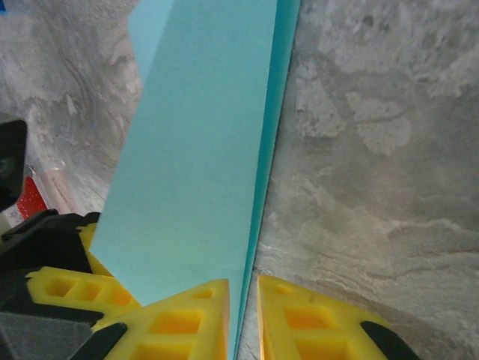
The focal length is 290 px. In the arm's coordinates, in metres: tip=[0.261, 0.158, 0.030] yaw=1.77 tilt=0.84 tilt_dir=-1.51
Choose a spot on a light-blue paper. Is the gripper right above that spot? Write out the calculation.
Light-blue paper: at (178, 229)
Where the gripper would land: (281, 267)
Offset right in the picture ≈ -0.035 m
Offset up in the picture ≈ 0.009 m
Picture right, in the arm's axes = (cos(yaw), sin(yaw)) = (cos(1.77), sin(1.77)) = (-0.198, 0.980)
Picture up, in the arm's axes = (-sin(yaw), cos(yaw)) = (-0.980, -0.198)
Move = offset right × picture right + offset up × picture up = -0.035 × (-0.198, 0.980) + 0.009 × (-0.980, -0.198) = (-0.002, -0.036) m
Target = tip + move = (0.261, 0.158) + (-0.002, -0.036) = (0.259, 0.122) m
Length of the move = √((-0.002)² + (-0.036)²) = 0.036 m
Lined up (within 0.02 m)? 0.036 ≥ 0.02, so no
